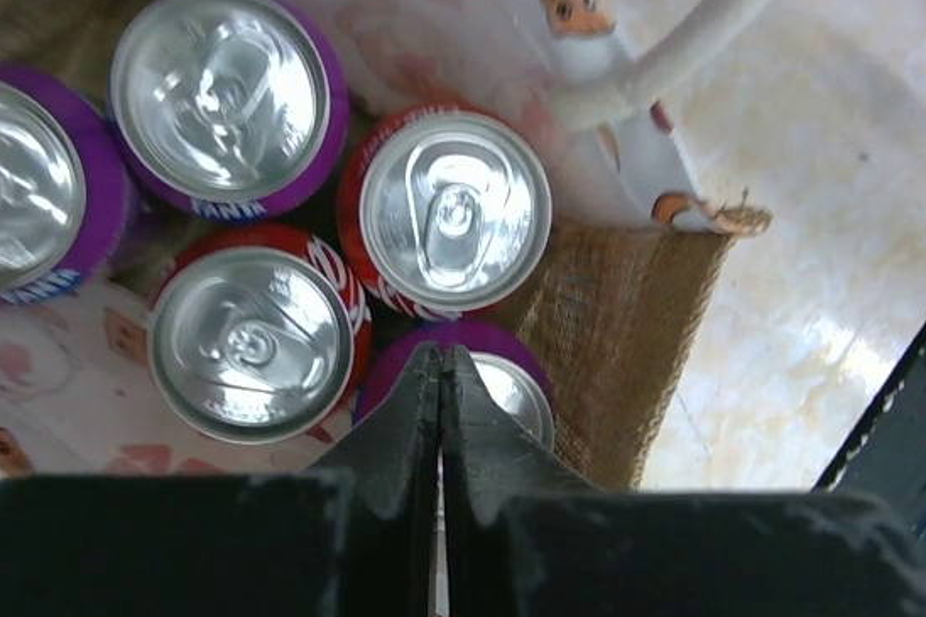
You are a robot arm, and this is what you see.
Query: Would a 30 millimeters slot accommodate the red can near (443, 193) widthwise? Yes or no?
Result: no
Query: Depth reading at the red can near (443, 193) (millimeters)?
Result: 183 millimeters
